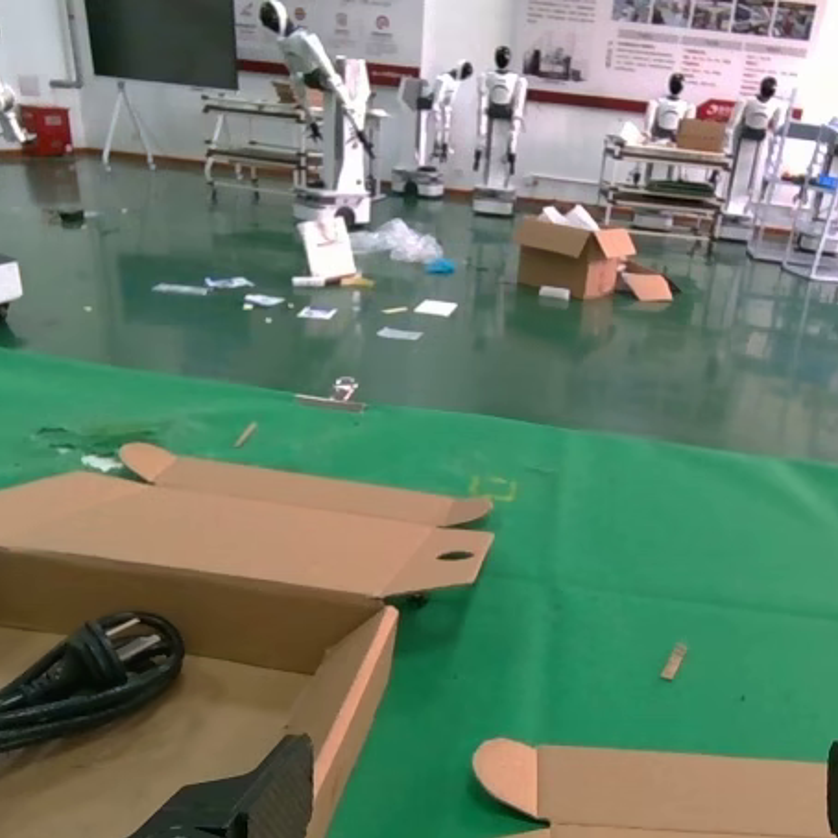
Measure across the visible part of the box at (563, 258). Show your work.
Real span ~ 55.9 cm
Edges: (521, 253), (618, 266)
Apparent span = sqrt((618 - 521)**2 + (266 - 253)**2) = 98 px
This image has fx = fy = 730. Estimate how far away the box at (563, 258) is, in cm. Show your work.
Distance from the camera = focal length * real span / apparent span = 730 * 55.9 / 98 = 416.4 cm
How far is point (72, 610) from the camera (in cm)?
40.4
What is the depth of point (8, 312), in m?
3.077
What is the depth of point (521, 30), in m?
5.281
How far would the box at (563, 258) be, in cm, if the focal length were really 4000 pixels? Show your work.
Distance from the camera = focal length * real span / apparent span = 4000 * 55.9 / 98 = 2281.6 cm
